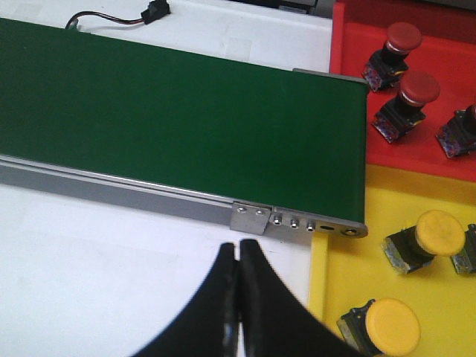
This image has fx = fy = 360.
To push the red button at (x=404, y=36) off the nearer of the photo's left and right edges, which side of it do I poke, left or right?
Left.
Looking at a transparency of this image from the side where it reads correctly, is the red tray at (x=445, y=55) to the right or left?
Right.
